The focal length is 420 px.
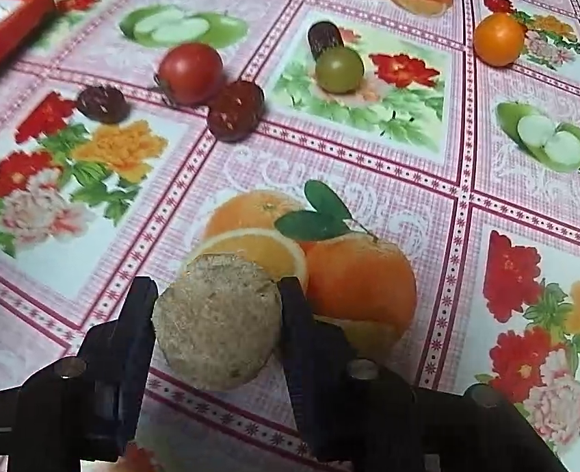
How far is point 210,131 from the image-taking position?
7.17 inches

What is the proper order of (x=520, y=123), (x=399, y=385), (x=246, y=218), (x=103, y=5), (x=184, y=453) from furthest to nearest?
(x=103, y=5), (x=520, y=123), (x=246, y=218), (x=184, y=453), (x=399, y=385)

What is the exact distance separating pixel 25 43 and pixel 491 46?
1.013ft

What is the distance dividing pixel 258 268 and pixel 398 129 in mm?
125

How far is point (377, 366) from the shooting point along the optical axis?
0.282 ft

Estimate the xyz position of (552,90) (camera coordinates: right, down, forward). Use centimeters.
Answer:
(17.9, -8.6, 22.8)

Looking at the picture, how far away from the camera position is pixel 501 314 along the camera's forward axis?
0.514ft

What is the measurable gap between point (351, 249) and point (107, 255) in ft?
0.32

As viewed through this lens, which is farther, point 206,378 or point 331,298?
point 331,298

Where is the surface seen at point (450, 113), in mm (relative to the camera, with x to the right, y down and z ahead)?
(89, -62, 209)

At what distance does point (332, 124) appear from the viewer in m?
0.20

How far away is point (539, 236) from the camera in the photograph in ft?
0.57

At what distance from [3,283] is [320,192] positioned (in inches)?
5.57

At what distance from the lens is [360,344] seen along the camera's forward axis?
0.489ft

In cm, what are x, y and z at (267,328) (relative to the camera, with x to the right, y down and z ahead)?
(-0.5, 2.3, 10.1)

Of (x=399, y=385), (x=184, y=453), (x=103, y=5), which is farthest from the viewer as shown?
(x=103, y=5)

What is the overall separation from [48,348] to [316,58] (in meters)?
0.19

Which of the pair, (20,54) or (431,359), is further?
(20,54)

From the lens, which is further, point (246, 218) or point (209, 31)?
point (209, 31)

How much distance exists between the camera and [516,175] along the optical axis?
0.19 m

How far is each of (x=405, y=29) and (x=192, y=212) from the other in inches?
7.35

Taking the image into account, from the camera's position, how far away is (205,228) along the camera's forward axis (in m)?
0.17

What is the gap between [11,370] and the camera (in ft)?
0.42
